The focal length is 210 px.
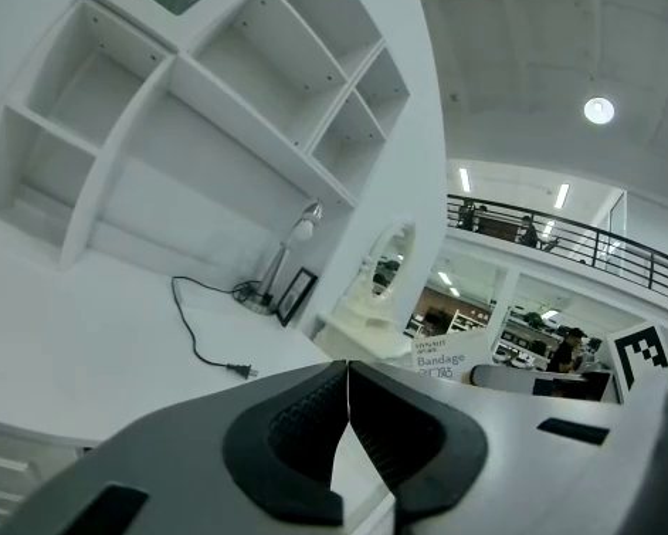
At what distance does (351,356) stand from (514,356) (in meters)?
3.492

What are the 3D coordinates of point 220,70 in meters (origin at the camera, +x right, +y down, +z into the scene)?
(-0.370, -0.615, 0.480)

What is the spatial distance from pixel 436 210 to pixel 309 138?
5.572ft

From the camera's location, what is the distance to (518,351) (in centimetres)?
273.3

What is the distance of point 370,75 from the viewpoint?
2.447 feet

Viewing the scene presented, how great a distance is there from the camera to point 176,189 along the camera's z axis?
0.561m

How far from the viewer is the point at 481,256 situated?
11.156ft

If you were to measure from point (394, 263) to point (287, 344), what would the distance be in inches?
49.29

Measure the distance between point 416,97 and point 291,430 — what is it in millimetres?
1683

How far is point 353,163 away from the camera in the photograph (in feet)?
2.720

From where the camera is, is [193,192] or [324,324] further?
[324,324]

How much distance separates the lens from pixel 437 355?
0.214 metres

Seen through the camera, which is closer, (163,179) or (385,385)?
(385,385)

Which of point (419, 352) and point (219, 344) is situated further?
point (219, 344)

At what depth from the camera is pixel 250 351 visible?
1.542 feet

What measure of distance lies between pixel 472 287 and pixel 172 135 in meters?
5.708

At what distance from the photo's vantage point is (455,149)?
4.046 m

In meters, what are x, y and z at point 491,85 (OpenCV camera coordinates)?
(3.090, -3.578, 2.773)

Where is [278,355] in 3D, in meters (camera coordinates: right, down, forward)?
(-0.141, 0.224, 0.521)

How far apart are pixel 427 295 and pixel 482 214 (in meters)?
2.780

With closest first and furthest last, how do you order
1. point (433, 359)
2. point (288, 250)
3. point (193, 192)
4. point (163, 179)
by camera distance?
point (433, 359) < point (163, 179) < point (193, 192) < point (288, 250)

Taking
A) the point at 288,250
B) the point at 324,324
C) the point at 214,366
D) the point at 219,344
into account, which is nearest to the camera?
the point at 214,366

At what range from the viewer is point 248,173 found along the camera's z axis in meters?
0.700
